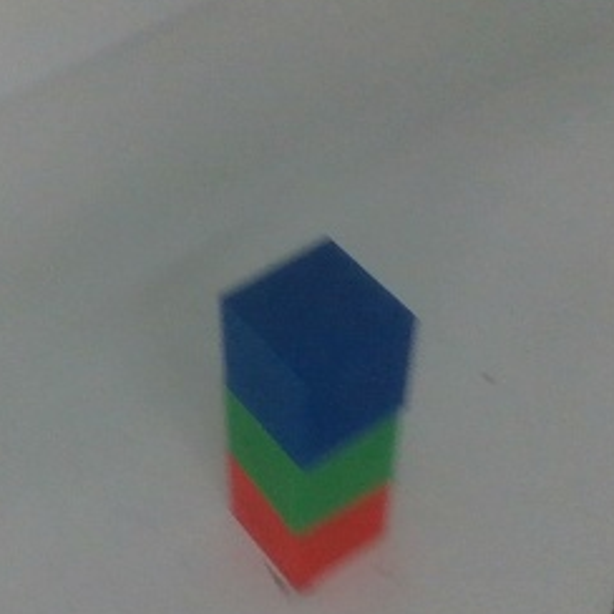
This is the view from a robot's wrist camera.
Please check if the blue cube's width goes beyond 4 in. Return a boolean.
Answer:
false
